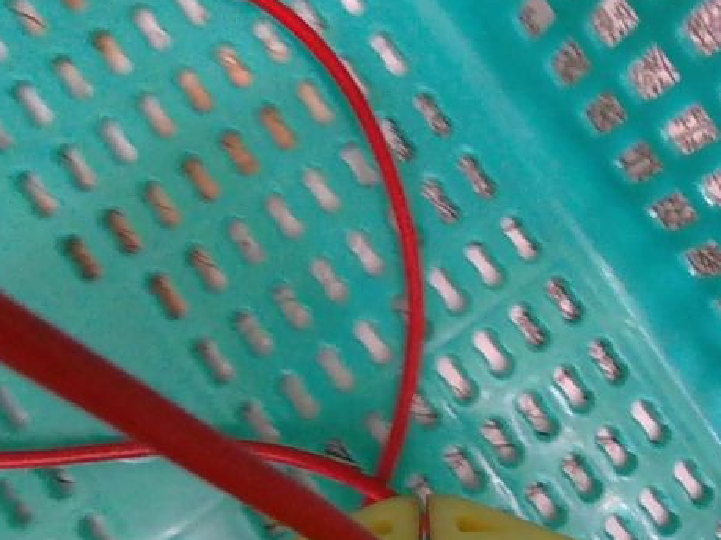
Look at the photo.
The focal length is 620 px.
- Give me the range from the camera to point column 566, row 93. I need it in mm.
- 112 mm
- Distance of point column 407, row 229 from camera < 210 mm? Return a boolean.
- true
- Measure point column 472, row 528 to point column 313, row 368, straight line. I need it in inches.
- 1.9 in
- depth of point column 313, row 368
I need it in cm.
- 12.0 cm
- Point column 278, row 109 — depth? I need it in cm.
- 12.3 cm
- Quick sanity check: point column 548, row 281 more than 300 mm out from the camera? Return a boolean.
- false
